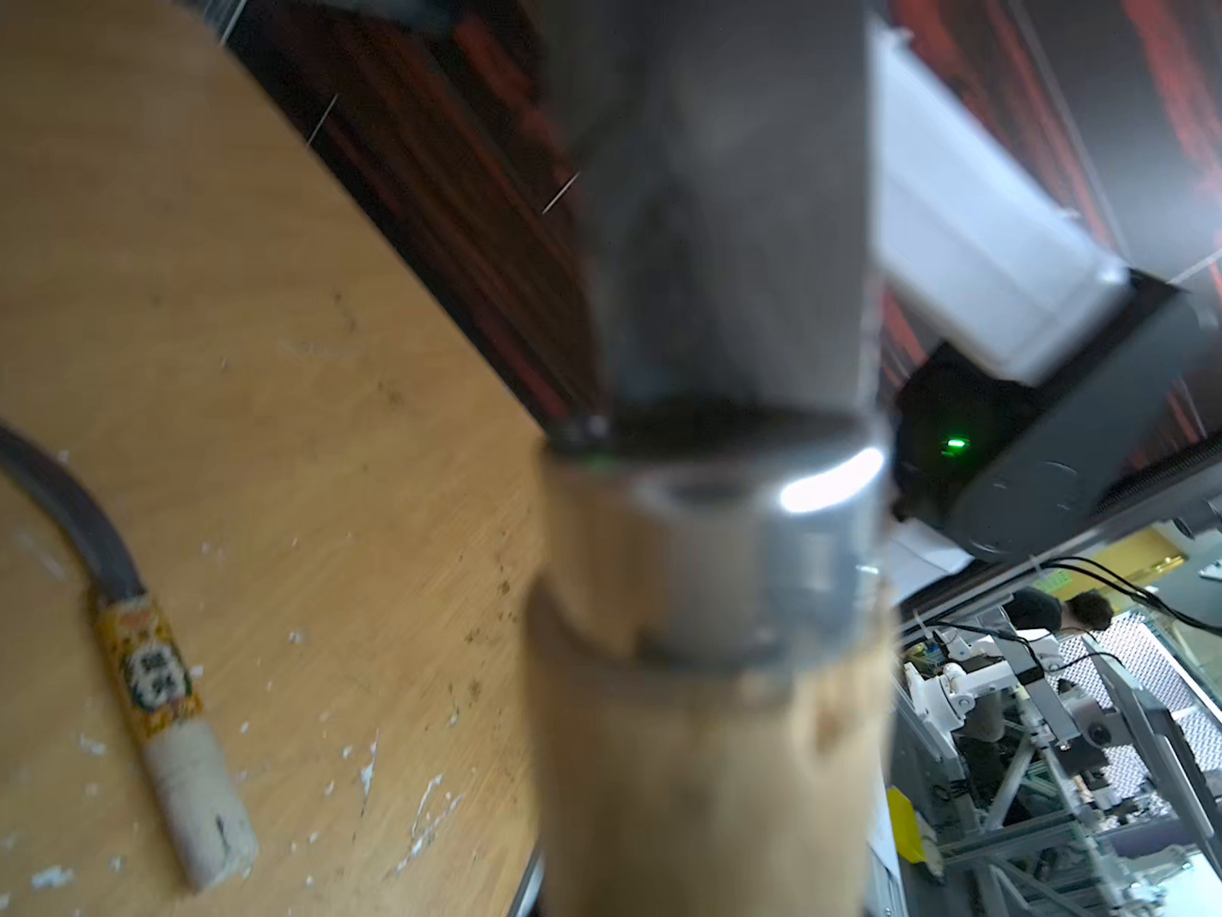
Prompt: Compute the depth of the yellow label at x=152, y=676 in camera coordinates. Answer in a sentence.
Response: The depth of the yellow label at x=152, y=676 is 9.2 in.

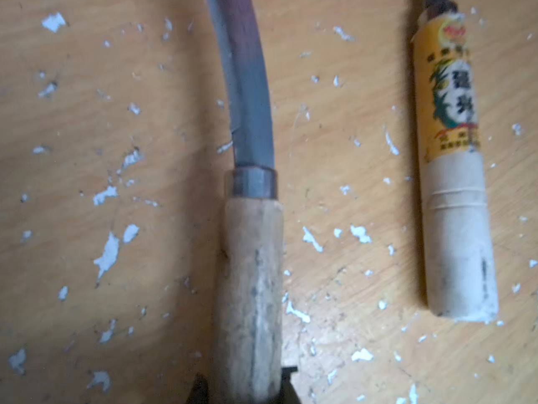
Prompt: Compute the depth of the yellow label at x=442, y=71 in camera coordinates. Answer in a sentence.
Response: The depth of the yellow label at x=442, y=71 is 4.9 in.

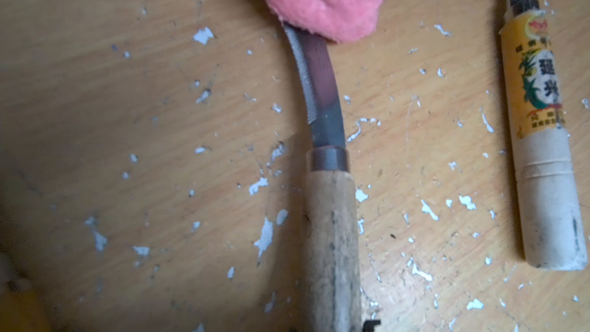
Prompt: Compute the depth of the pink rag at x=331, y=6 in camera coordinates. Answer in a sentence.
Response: The depth of the pink rag at x=331, y=6 is 3.8 in.

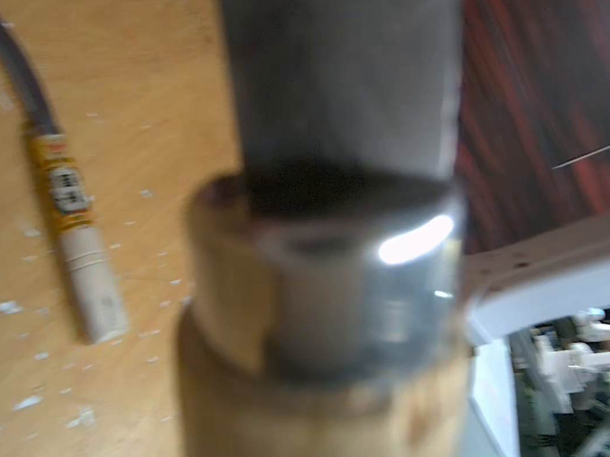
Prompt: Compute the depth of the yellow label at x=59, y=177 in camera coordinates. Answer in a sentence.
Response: The depth of the yellow label at x=59, y=177 is 9.6 in.

